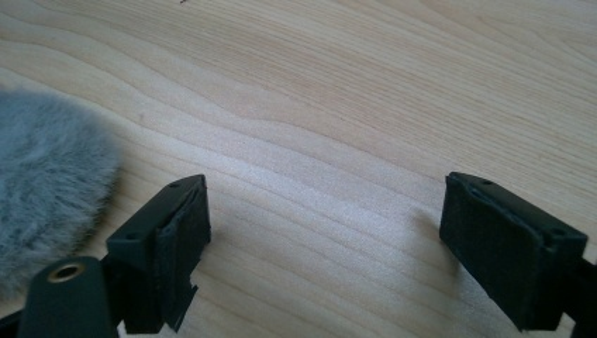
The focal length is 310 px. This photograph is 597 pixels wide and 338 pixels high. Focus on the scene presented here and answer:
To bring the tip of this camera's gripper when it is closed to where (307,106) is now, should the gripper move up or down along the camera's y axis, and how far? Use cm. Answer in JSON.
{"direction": "up", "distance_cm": 3.3}

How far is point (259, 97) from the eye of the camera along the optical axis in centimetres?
13.4

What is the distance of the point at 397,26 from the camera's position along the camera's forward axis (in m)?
0.157

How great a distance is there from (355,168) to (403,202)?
0.021 m

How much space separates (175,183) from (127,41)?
0.111 metres

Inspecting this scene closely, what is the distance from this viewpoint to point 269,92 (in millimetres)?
136

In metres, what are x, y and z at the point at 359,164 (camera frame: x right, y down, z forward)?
(0.024, -0.002, 0.118)

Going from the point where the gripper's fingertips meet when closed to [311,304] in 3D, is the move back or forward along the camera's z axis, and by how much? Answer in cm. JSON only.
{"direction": "back", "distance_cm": 1.8}

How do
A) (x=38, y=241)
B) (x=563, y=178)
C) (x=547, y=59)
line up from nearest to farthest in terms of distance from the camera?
1. (x=38, y=241)
2. (x=563, y=178)
3. (x=547, y=59)

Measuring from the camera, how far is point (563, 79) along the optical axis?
0.140 meters

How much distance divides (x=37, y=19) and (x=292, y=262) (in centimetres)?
18.4

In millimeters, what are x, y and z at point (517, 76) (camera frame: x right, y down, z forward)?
(102, -43, 141)

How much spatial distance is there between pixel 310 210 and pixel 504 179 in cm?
7.5

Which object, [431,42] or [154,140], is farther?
[431,42]

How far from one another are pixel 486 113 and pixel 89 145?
156 mm

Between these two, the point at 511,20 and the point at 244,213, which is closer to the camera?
the point at 244,213

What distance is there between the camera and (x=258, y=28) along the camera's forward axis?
15.6cm

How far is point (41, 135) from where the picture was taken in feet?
0.334

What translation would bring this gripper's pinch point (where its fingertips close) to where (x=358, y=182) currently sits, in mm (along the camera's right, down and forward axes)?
(14, -1, 2)

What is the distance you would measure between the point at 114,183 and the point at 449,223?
11.6 centimetres

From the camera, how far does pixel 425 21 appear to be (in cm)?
15.9

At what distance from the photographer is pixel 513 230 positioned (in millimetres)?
64

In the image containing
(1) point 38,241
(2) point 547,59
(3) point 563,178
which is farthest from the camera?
(2) point 547,59

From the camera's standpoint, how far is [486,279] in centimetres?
7.3

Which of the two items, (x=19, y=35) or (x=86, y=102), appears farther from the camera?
(x=19, y=35)

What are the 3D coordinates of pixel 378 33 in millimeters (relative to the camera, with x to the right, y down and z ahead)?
(41, -69, 155)

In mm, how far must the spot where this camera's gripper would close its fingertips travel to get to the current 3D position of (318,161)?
11
